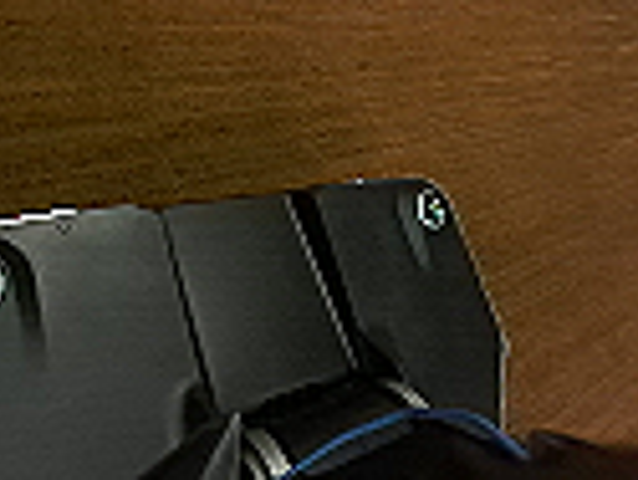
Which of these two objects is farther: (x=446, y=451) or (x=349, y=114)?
(x=349, y=114)

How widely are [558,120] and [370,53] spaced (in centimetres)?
55.2

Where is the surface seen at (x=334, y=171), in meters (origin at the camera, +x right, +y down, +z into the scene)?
(0.029, -0.134, 0.908)

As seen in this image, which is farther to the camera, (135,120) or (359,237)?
(135,120)

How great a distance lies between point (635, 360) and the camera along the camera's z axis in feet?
3.937

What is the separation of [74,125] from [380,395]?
649mm

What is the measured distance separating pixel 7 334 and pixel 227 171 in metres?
0.477

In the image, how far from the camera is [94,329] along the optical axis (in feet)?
1.431

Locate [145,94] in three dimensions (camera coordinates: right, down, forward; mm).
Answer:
(-304, -255, 807)

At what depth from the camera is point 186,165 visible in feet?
2.606

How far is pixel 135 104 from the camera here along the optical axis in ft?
2.617

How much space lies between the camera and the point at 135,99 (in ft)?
2.622

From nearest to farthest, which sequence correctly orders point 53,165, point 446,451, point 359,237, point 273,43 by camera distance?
point 446,451, point 359,237, point 53,165, point 273,43

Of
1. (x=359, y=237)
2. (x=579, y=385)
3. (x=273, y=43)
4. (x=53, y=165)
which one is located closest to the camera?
(x=359, y=237)

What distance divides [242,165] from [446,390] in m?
0.504

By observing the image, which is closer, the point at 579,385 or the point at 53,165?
the point at 53,165

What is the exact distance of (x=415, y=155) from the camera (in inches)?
39.34

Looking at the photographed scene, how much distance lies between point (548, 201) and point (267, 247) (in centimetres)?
83.7

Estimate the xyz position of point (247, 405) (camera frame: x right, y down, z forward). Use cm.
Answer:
(-7.7, 17.8, 49.6)

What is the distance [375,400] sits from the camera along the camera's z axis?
0.453m

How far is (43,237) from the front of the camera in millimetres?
438

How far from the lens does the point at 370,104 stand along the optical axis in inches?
38.37

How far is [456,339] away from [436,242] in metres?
0.136
